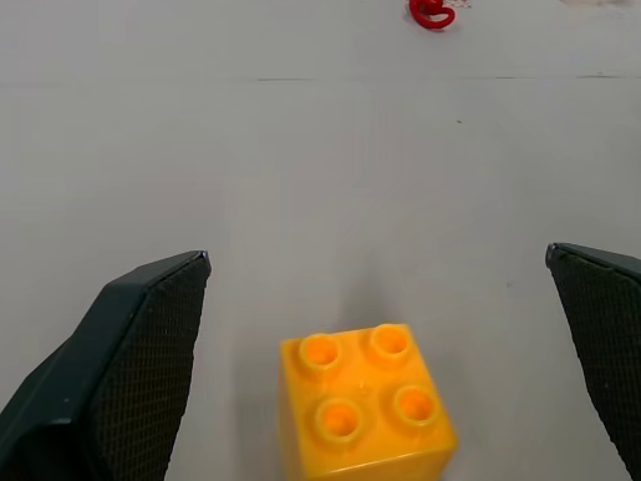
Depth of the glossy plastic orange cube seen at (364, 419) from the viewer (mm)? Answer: roughly 108 mm
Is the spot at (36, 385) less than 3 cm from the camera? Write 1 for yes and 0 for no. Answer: 0
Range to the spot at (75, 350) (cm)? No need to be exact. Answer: roughly 6 cm
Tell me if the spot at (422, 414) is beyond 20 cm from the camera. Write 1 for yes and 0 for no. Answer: 0
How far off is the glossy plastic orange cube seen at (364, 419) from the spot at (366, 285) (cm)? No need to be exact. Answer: roughly 8 cm
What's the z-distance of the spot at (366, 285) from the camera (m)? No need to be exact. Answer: roughly 0.19 m
